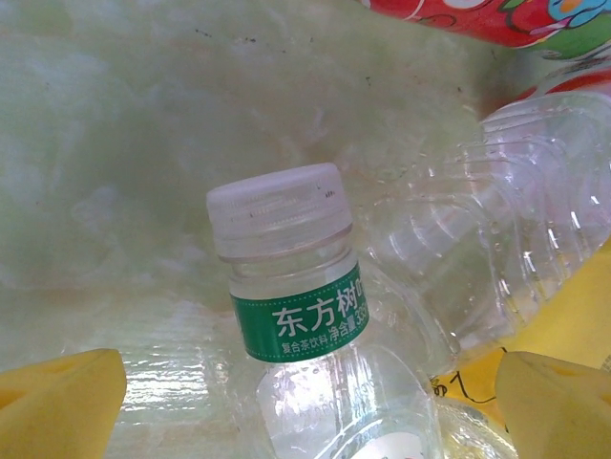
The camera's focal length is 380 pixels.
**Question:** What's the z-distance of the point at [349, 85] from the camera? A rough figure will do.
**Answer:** The depth is 150 mm.

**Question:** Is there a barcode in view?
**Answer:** no

